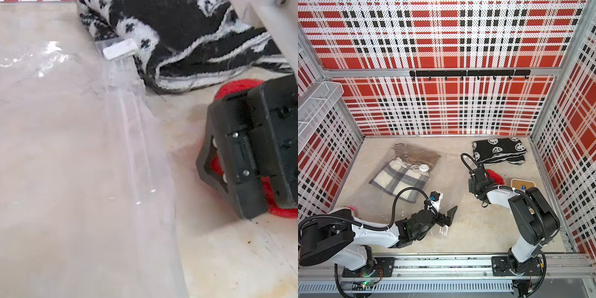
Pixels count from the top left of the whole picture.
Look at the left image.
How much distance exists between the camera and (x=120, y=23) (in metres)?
0.415

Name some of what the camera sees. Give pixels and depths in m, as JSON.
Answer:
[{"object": "vacuum bag", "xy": [9, 241], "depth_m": 0.244}]

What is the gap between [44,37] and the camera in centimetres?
47.4

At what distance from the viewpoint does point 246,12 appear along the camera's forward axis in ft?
0.781

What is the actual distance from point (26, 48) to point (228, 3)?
0.764 feet

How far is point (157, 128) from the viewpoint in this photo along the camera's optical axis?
367 millimetres

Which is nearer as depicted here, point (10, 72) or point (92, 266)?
point (92, 266)

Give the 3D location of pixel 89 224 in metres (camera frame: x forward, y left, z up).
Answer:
(0.264, 0.041, -0.052)

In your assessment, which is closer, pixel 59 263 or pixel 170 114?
pixel 59 263

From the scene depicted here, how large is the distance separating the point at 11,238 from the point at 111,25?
0.261 metres

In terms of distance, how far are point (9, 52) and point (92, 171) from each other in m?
0.195

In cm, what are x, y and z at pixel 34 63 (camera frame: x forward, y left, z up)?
(42.5, 11.9, 8.1)

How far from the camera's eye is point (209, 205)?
0.294 m

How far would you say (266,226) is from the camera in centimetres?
28.4

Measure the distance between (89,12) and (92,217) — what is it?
0.282m

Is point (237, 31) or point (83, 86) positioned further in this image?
point (237, 31)

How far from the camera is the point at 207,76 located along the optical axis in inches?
17.04

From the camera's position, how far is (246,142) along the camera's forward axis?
217 millimetres
